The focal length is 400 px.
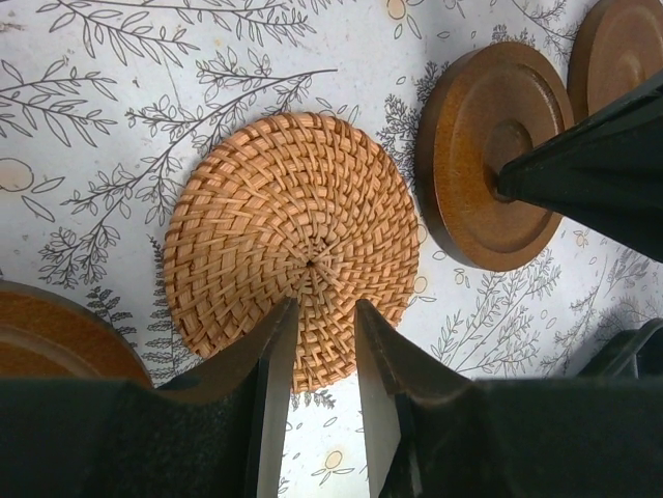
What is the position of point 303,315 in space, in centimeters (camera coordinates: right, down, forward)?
(-1.2, 2.3, 15.5)

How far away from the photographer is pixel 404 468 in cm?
6.2

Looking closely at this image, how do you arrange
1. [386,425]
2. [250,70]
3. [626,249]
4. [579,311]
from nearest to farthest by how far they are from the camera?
[386,425], [250,70], [579,311], [626,249]

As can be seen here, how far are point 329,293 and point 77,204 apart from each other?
3.56 inches

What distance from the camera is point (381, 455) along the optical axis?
0.073m

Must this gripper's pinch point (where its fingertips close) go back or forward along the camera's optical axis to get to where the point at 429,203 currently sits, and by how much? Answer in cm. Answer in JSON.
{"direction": "forward", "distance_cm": 3.1}

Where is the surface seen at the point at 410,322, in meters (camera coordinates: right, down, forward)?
(0.036, 0.032, 0.191)

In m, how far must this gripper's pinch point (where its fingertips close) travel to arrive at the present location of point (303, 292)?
0.010

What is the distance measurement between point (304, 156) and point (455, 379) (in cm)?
10.0

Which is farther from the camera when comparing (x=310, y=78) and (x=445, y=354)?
(x=445, y=354)

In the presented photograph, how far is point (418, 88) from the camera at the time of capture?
0.575 ft

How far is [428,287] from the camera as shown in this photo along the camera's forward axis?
0.194 metres

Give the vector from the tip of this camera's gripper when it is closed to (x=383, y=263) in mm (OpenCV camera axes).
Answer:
(25, -15, 22)

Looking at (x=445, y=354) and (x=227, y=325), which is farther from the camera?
(x=445, y=354)

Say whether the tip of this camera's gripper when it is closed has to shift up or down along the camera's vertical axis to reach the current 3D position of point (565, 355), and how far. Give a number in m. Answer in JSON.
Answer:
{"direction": "down", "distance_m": 0.048}

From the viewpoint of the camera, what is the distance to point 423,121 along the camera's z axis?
17.5cm

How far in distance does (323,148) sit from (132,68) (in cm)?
6.7

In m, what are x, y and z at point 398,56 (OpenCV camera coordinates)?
(0.027, -0.083, 0.168)

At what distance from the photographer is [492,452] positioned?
3.3 cm

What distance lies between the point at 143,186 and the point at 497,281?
181 millimetres

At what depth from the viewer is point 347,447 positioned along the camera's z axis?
7.16 inches

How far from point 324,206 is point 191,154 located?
2.00 inches

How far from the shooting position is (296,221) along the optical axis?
0.149 m

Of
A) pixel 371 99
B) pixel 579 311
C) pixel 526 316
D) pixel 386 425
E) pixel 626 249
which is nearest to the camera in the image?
pixel 386 425

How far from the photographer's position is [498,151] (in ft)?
0.644

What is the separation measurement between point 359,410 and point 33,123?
160 mm

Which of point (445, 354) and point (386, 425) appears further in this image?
point (445, 354)
